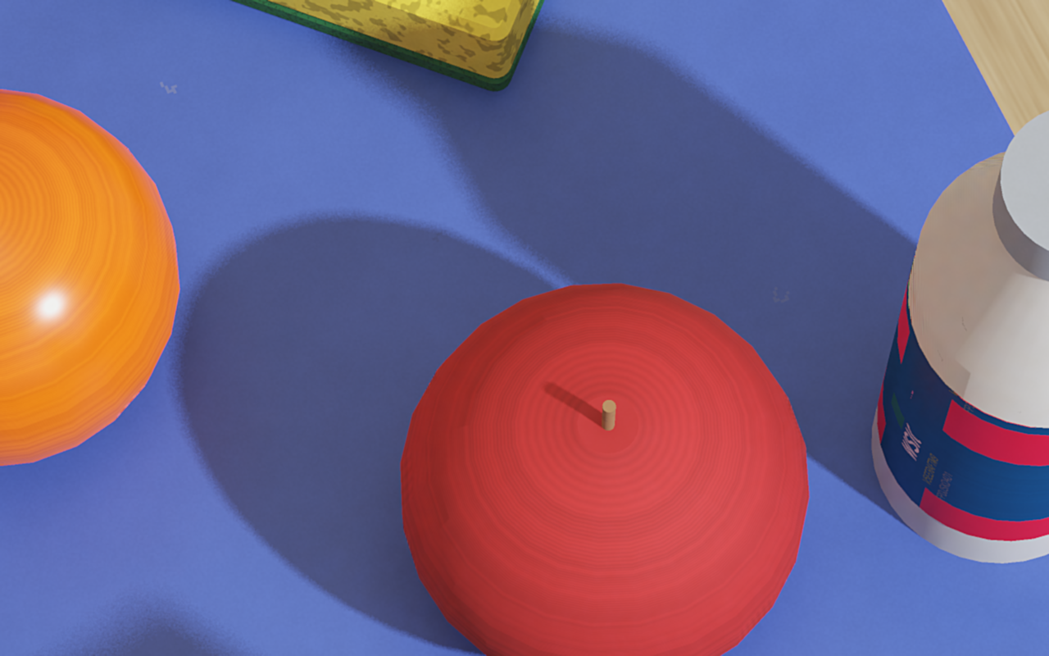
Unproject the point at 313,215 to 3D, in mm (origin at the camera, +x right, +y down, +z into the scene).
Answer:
(-46, -24, 838)

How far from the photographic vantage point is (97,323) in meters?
0.767

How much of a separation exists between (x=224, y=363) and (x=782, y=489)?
137 mm

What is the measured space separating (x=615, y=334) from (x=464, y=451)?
0.122ft

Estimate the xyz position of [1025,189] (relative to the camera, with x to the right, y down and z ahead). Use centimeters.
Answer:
(8.9, -2.4, 68.7)

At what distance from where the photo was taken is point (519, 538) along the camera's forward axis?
740mm

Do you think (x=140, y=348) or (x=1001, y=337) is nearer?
(x=1001, y=337)

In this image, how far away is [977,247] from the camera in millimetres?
709

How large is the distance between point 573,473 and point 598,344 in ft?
0.089

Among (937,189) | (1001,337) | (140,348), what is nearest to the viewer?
(1001,337)

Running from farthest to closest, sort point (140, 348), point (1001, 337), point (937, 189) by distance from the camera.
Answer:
point (937, 189), point (140, 348), point (1001, 337)

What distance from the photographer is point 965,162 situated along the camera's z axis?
0.842m

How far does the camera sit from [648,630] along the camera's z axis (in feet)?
2.447

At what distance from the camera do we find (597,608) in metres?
0.742

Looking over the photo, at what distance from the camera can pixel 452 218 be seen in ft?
2.748

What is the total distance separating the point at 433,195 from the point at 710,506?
12.9 cm

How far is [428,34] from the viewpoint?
832 mm

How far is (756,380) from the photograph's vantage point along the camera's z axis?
2.488 ft

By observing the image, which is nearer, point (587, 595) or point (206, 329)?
point (587, 595)

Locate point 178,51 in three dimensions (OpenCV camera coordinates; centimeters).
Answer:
(-7.6, -6.1, 85.2)

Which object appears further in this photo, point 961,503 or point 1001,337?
point 961,503

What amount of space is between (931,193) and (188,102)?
0.535 ft

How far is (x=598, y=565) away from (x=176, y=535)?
0.114 metres
